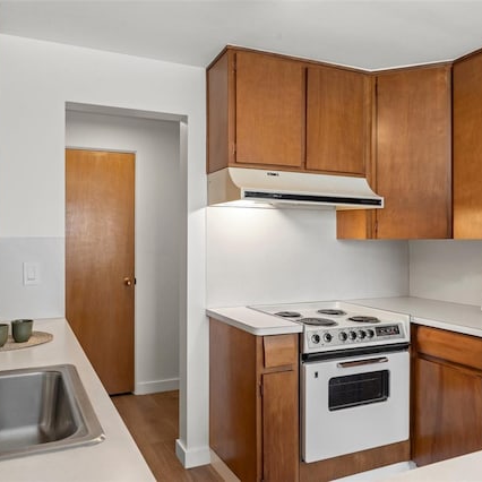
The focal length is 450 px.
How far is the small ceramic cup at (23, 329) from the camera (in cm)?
176.7
